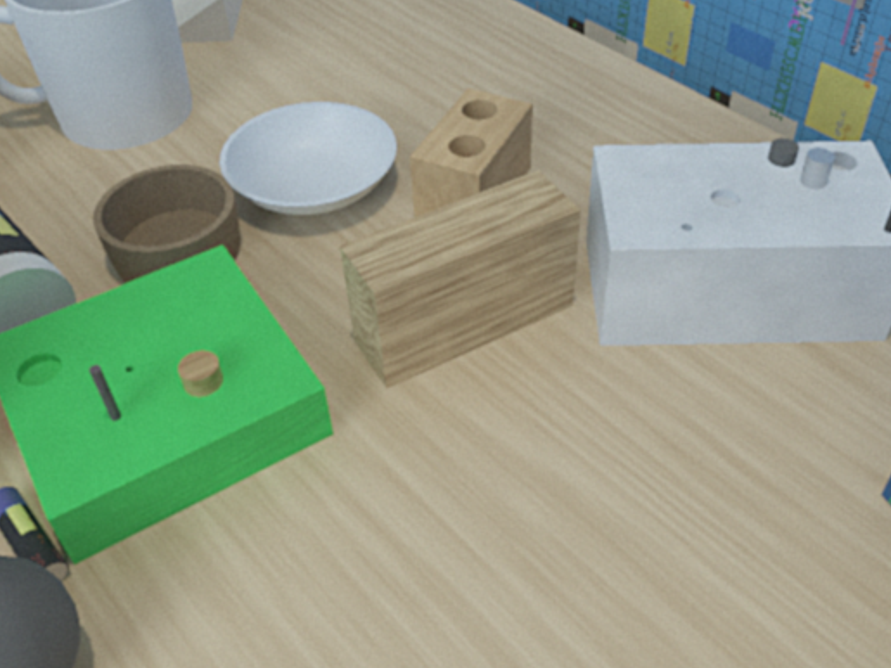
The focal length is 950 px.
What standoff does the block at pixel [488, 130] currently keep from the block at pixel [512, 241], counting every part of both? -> 3.3 cm
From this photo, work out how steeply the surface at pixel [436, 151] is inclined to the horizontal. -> 0°
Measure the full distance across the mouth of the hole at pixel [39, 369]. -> 2.0 cm
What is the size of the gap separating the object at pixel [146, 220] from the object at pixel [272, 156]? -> 0.3 cm
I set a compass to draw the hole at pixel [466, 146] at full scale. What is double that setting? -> 2.1 cm
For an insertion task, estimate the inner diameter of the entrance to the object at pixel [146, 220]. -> 6.6 cm
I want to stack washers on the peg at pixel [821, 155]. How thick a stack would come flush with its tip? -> 1.6 cm
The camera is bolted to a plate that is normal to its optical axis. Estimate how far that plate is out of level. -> 43°
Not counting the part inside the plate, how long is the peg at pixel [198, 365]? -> 1.1 cm
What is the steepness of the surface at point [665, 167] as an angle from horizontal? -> 0°
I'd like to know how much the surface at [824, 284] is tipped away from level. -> 90°
